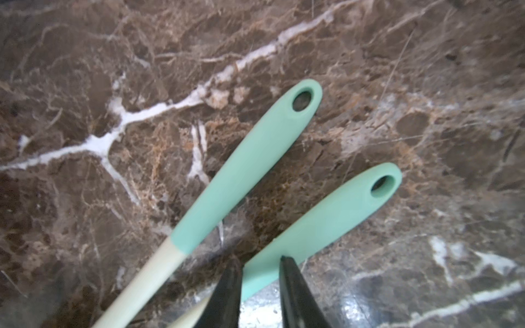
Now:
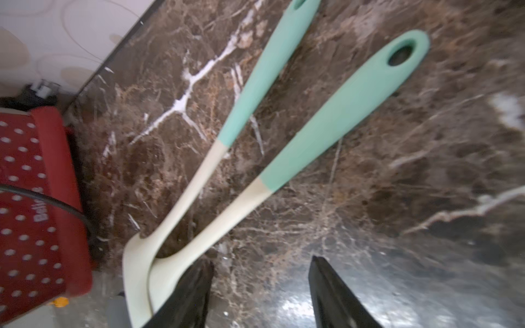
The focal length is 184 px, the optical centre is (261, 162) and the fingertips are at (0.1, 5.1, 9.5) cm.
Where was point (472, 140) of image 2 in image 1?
[414, 269]
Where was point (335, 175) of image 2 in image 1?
[302, 278]
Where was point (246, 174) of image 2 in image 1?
[196, 260]
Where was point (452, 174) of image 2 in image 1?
[397, 293]
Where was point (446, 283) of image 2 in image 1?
out of view
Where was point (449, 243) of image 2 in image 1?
out of view
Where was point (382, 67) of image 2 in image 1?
[365, 193]
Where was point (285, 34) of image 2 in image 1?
[278, 133]
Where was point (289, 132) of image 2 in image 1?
[259, 223]
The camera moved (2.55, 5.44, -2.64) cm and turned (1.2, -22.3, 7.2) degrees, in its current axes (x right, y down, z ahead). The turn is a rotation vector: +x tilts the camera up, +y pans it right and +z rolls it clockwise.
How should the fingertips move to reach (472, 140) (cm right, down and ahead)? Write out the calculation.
Match in image 1: (414, 269)
Lens distortion: small
Without the rotation = (414, 269) rotated by (-1.2, 22.3, -7.2) degrees = (642, 309)
Shift in x = 642 - 472 = 170 px
Pixels from centre = 642 - 261 = 381 px
Depth = (focal length · move right - pixels from centre · move ahead) / shift = (184 · 2.55 - 381 · (-2.64)) / 170 = (469.2 - (-1005.84)) / 170 = 1475.04 / 170 = 8.7 cm
Right of the camera = (x - centre x) · depth / focal length = (472 - 261) · 8.7 / 184 = 10.0 cm
Down from the camera = (y - centre y) · depth / focal length = (140 - 162) · 8.7 / 184 = -1.0 cm
Offset = (right, down, depth) - fingertips = (10.0, -1.0, 8.7) - (0.1, 5.1, 9.5) = (9.9, -6.1, -0.8) cm
Would the fingertips close on that exact spot? no
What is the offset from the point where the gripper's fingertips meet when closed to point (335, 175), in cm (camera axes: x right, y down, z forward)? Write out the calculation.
Match in image 1: (302, 278)
Lens distortion: small
Without the rotation = (302, 278) rotated by (-1.2, 22.3, -7.2) degrees = (410, 296)
Shift in y = 296 - 175 = 121 px
Pixels from centre = 296 - 162 = 134 px
Depth = (focal length · move down - pixels from centre · move ahead) / shift = (184 · 5.44 - 134 · (-2.64)) / 121 = (1000.96 - (-353.76)) / 121 = 1354.72 / 121 = 11.2 cm
Right of the camera = (x - centre x) · depth / focal length = (335 - 261) · 11.2 / 184 = 4.5 cm
Down from the camera = (y - centre y) · depth / focal length = (175 - 162) · 11.2 / 184 = 0.8 cm
Offset = (right, down, depth) - fingertips = (4.5, 0.8, 11.2) - (0.1, 5.1, 9.5) = (4.4, -4.3, 1.7) cm
Would the fingertips close on that exact spot? no
